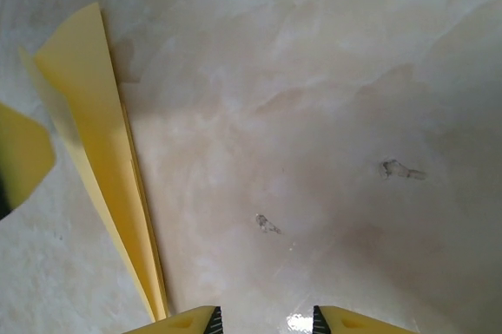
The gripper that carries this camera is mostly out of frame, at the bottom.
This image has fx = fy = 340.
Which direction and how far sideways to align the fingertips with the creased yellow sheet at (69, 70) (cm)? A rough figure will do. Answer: left by 12
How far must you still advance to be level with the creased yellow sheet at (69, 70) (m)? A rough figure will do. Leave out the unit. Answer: 0.15
